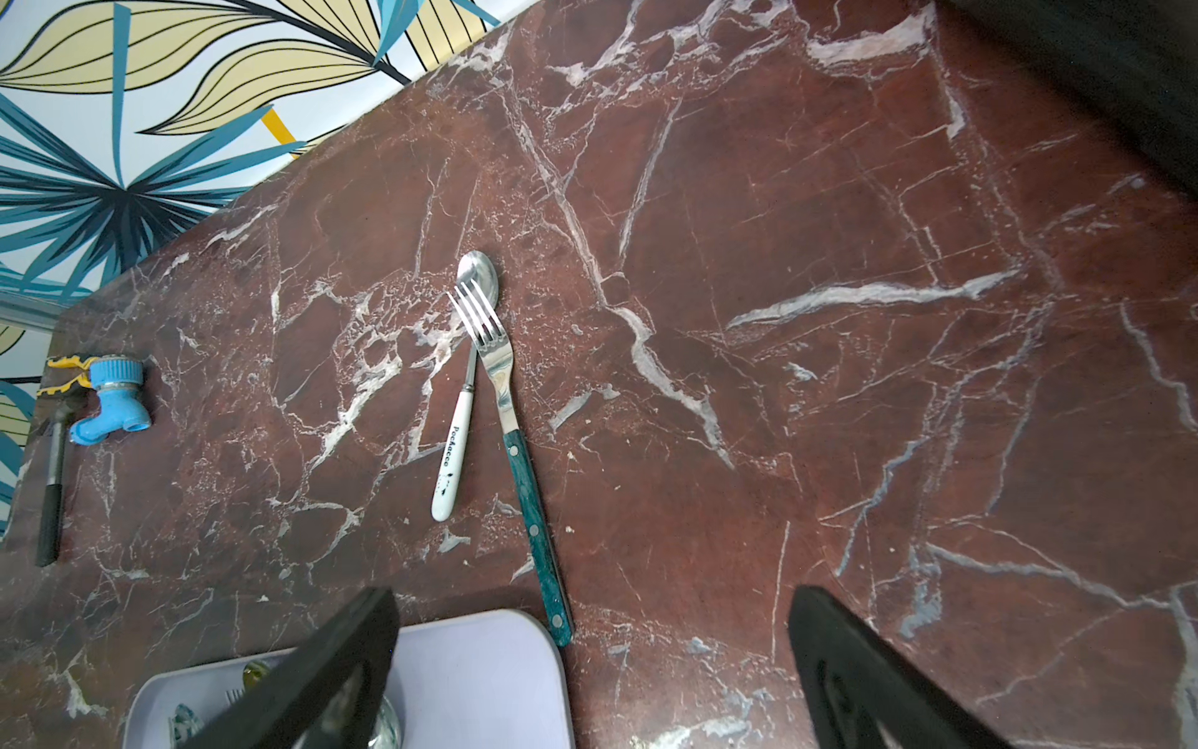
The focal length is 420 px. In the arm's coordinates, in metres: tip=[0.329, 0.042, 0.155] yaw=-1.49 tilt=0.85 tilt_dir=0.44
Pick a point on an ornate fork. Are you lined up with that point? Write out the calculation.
Ornate fork: pixel (472, 305)
Where the gripper would land if lowered straight down: (691, 557)
Offset right in the image ≈ -0.139 m
Offset up in the image ≈ 0.148 m
Image right, in the arm's axes = (cos(yaw), sin(yaw)) = (cos(-1.49), sin(-1.49)) = (0.081, -0.997)
Image up, in the arm's axes = (-sin(yaw), cos(yaw)) = (0.997, 0.081)
Move = offset right · image right + offset up · image up = -0.139 · (0.081, -0.997) + 0.148 · (0.997, 0.081) = (0.136, 0.151) m
Goal = tip + move = (0.329, 0.042) + (0.136, 0.151) = (0.465, 0.193) m
Distance to move = √(0.136² + 0.151²) = 0.203 m
Lined up (within 0.02 m)? 0.203 ≥ 0.02, so no
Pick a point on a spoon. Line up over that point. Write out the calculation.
Spoon: pixel (476, 269)
Where the gripper would land if lowered straight down: (691, 557)
Offset right in the image ≈ -0.136 m
Offset up in the image ≈ 0.174 m
Image right, in the arm's axes = (cos(yaw), sin(yaw)) = (cos(-1.49), sin(-1.49)) = (0.081, -0.997)
Image up, in the arm's axes = (-sin(yaw), cos(yaw)) = (0.997, 0.081)
Move = offset right · image right + offset up · image up = -0.136 · (0.081, -0.997) + 0.174 · (0.997, 0.081) = (0.162, 0.150) m
Goal = tip + move = (0.329, 0.042) + (0.162, 0.150) = (0.491, 0.192) m
Distance to move = √(0.162² + 0.150²) = 0.221 m
Lined up before the move (within 0.02 m)? 0.221 ≥ 0.02, so no
